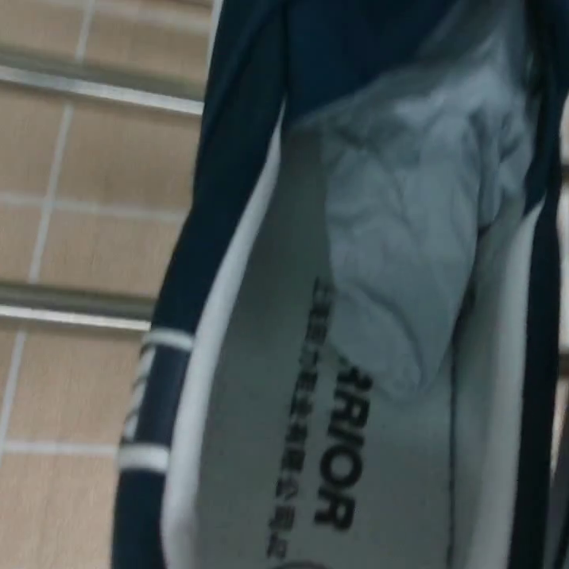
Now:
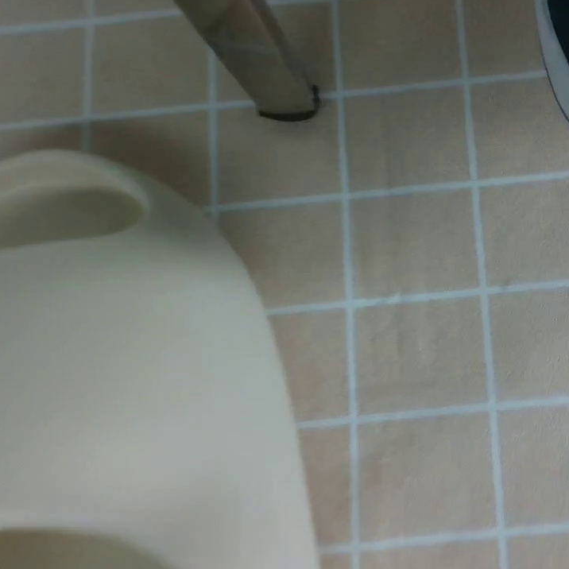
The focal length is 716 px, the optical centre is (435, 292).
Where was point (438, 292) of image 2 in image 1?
out of view
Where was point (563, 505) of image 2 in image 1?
out of view
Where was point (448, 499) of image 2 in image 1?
out of view
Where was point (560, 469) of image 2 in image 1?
out of view
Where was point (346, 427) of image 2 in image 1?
out of view
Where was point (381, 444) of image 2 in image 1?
out of view
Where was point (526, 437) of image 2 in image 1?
out of view
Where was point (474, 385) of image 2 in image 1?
out of view
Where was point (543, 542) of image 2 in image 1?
out of view
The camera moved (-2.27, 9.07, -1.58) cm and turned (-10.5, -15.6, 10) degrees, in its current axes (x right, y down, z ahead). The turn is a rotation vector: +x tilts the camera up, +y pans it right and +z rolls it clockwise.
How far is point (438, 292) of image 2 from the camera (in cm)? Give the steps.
Match in image 1: out of view, so can't triangulate
Estimated depth: about 27.4 cm
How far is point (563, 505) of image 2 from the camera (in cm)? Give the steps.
Match in image 1: out of view, so can't triangulate
Estimated depth: about 25.4 cm
